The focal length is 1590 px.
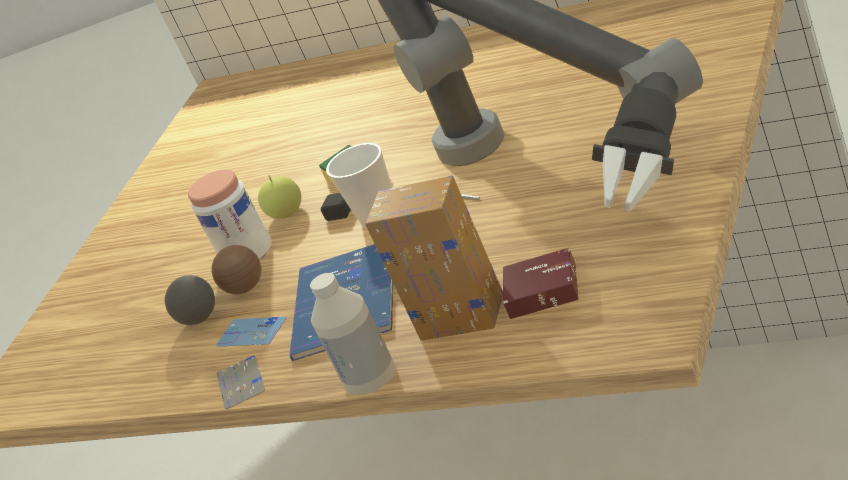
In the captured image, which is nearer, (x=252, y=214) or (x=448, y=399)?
(x=448, y=399)

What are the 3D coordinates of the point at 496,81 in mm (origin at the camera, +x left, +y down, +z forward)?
(-108, -237, 2384)

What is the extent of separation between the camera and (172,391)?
2.017 m

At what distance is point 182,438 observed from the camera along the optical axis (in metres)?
3.238

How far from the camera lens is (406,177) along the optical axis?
224.6 cm

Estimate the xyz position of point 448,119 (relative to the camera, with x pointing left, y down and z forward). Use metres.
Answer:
(-0.034, -0.166, 2.193)

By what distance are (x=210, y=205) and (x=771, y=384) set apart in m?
1.087

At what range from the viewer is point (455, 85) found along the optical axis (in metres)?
2.168

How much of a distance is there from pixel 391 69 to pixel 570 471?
75.4 cm

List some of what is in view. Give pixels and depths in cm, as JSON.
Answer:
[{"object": "ball", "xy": [189, 300], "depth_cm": 208.7}, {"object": "plug", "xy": [335, 207], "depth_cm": 220.5}]

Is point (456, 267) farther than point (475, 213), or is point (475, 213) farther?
point (475, 213)

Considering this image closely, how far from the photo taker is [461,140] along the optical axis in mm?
2199

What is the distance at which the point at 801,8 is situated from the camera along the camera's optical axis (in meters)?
2.394

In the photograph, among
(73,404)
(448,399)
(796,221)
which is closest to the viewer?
(448,399)

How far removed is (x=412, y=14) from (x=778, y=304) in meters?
0.970

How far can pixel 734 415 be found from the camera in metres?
2.687

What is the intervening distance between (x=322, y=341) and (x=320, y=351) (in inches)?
5.26

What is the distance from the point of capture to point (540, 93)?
230.2 centimetres
